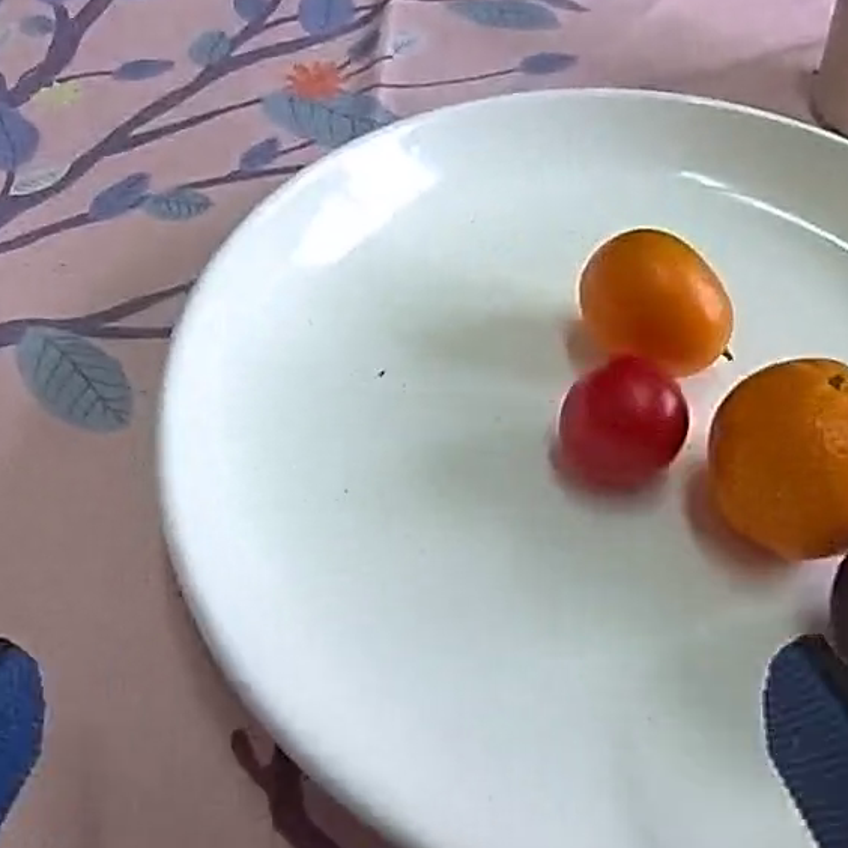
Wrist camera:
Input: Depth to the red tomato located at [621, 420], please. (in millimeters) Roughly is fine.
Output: 203mm
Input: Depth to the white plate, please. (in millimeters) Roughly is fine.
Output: 183mm
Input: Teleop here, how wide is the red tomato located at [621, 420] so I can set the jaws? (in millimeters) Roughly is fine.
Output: 32mm
